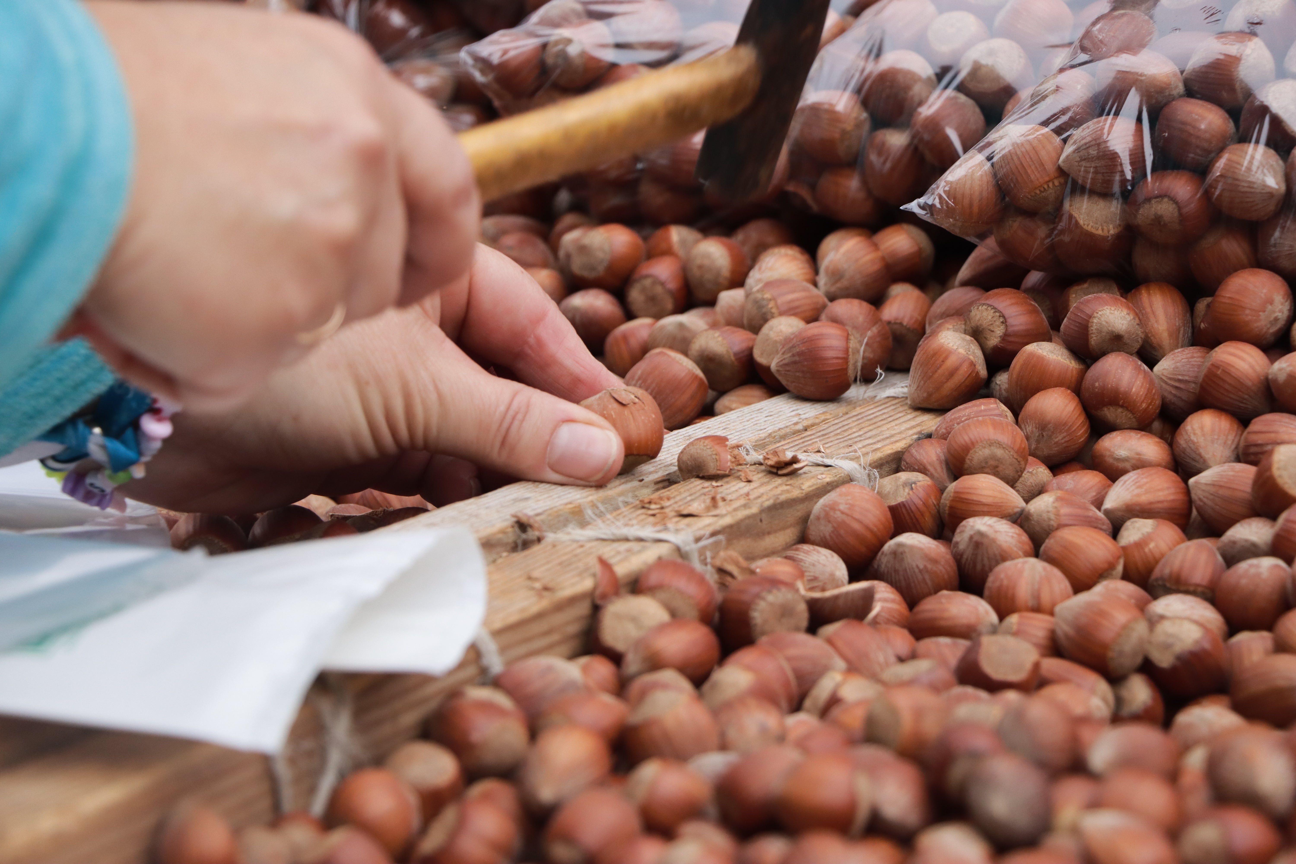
Teleop here, how wide is the beaded bracelet so I can set the jaws? I need it in inches. Answer in a sentence. Answer: The span of the beaded bracelet from edge to edge is 0.9 in.
Tell me how wide the hazelnut located at (481,731) is. I need it in inches. Answer in a sentence. Answer: The true width of the hazelnut located at (481,731) is 0.8 in.
Which object, the single hazelnut on board located at (631,423) or the hazelnut located at (481,731), has more distance to the camera? Answer in a sentence. Answer: Of the two, the single hazelnut on board located at (631,423) and the hazelnut located at (481,731), the farther is the single hazelnut on board.
How far is the beaded bracelet from where the picture was taken? I need it in inches. Answer in a sentence. Answer: In camera coordinates, the beaded bracelet has a depth of 14.5 in.
